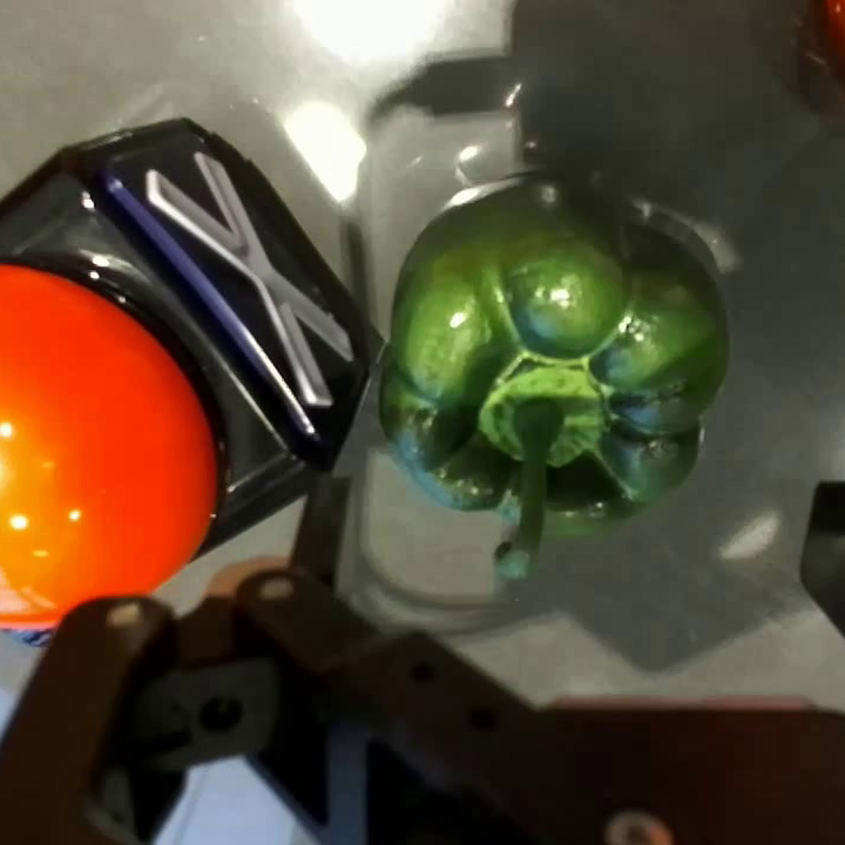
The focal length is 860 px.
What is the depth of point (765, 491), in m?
0.28
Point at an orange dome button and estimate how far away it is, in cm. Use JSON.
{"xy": [20, 450], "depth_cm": 18.1}
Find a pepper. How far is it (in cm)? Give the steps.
Position in the image: (558, 365)
Opposite edges: (425, 229), (668, 491)
Span in the image = sqrt((668 - 425)^2 + (491 - 229)^2) = 357 px
Physical span: about 8.8 cm
Distance from the camera = focal length * physical span / span in the image = 860 * 8.8 / 357 = 21.2 cm
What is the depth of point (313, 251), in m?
0.26
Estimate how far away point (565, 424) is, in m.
0.21
